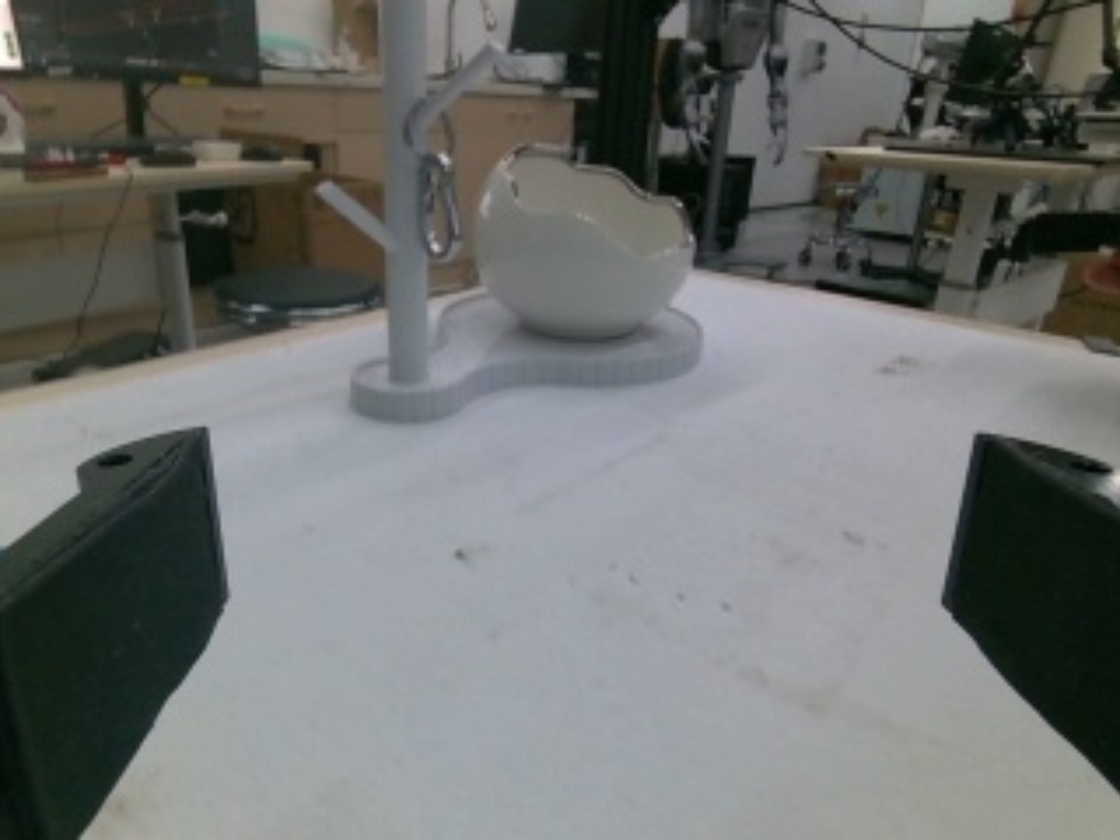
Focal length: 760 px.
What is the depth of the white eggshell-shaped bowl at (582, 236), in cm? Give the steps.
True size ~ 11.8 cm
Edge pixels: (481, 218), (676, 286)
Apparent size = sqrt((676 - 481)**2 + (286 - 218)**2) = 207 px
Distance = focal length * true size / apparent size = 760 * 11.8 / 207 = 43.3 cm
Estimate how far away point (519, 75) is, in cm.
333.9
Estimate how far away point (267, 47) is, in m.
2.586
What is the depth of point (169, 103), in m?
2.168
